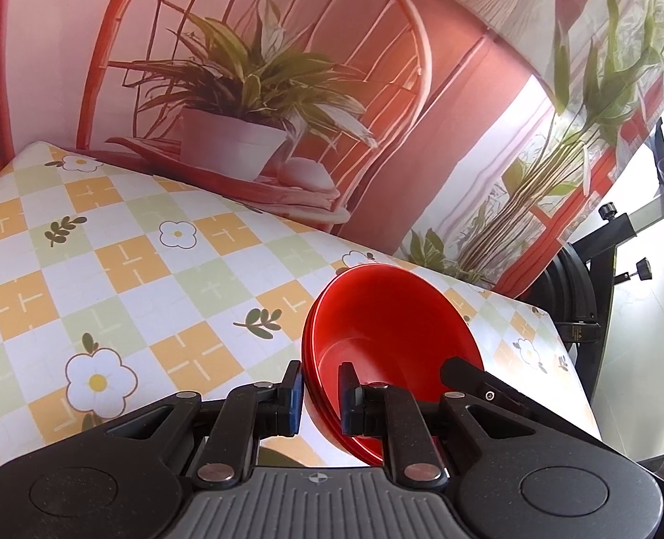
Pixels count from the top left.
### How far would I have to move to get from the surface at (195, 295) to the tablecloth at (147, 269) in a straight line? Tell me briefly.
About 51 millimetres.

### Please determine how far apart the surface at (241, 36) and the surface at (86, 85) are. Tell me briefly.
Somewhere around 189 millimetres.

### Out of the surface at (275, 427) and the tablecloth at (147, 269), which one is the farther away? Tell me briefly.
the tablecloth at (147, 269)

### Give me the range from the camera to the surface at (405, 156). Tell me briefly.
About 479 millimetres from the camera.

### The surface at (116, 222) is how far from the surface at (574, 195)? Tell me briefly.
Roughly 758 millimetres in a straight line.

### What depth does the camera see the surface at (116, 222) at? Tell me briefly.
About 293 millimetres.

